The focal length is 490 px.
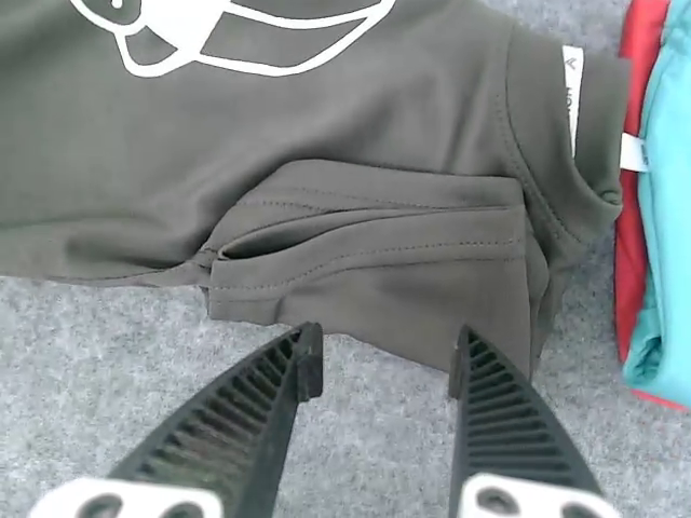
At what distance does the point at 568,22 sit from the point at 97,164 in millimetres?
200

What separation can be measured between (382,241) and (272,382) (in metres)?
0.08

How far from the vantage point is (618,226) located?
209 mm

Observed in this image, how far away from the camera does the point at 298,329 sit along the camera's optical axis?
0.13 meters

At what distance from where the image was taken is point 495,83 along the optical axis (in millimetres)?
180

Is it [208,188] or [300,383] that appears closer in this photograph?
[300,383]

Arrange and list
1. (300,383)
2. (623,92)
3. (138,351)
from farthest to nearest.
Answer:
(138,351) > (623,92) > (300,383)

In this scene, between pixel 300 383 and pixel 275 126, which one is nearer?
pixel 300 383

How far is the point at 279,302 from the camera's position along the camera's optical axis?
181 millimetres

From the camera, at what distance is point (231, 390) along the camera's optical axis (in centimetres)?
9.9

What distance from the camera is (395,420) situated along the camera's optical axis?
0.671 feet

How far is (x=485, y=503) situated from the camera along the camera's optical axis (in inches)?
2.91

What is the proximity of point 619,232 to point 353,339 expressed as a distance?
0.399 ft

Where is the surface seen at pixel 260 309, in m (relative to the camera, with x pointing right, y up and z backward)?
(-0.036, -0.019, -0.182)

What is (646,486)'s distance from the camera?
22.3 cm

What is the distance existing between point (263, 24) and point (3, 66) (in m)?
0.10

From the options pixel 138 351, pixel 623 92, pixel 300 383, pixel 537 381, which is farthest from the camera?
pixel 537 381

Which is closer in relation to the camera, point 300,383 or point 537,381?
point 300,383

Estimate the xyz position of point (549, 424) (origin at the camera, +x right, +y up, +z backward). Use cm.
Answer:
(3.6, -3.1, -9.2)

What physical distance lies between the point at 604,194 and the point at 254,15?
5.74 inches

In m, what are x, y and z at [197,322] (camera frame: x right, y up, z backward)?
(-0.062, -0.025, -0.191)

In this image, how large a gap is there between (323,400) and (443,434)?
0.05 metres

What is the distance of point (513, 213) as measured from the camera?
6.84 inches
